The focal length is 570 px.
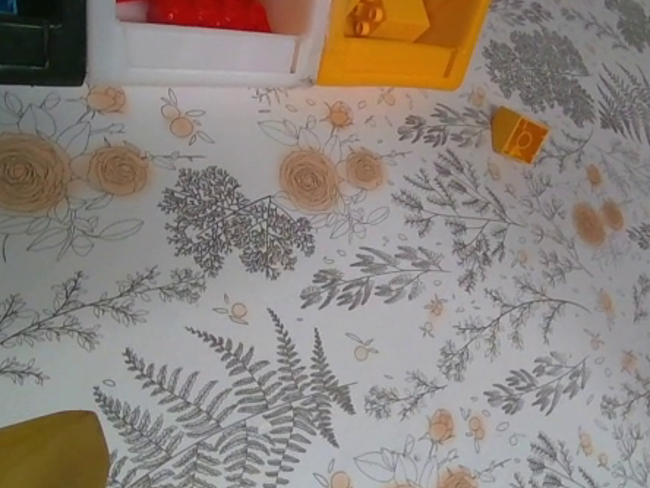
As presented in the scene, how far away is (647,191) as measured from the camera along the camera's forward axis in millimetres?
527

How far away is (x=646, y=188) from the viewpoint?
1.727ft

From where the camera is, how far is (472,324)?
0.365 metres

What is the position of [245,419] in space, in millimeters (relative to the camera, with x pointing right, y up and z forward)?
(-37, -83, 277)

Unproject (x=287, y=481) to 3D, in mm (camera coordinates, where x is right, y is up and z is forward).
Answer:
(-17, -113, 278)

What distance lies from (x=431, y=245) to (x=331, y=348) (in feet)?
0.339

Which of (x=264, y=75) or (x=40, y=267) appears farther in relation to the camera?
(x=264, y=75)

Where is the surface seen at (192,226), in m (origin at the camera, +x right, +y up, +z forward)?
(-0.067, 0.009, 0.295)

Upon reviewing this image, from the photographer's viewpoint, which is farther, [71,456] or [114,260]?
[114,260]

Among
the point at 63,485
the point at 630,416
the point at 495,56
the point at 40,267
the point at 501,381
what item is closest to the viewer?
the point at 63,485

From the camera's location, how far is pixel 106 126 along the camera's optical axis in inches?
11.37

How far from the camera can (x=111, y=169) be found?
0.931ft

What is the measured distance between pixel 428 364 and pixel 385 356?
0.030 meters

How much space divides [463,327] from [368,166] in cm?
11.9

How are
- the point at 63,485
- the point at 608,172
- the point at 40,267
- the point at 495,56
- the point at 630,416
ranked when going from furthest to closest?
the point at 608,172 > the point at 495,56 > the point at 630,416 > the point at 40,267 > the point at 63,485

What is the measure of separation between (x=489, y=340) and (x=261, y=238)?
166 millimetres

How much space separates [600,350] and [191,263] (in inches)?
12.33

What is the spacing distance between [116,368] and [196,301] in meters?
0.047

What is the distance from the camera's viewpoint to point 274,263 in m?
0.311

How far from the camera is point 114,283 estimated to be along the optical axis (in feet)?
0.881

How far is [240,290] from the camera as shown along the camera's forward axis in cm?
29.6

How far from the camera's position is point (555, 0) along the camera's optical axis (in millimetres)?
557
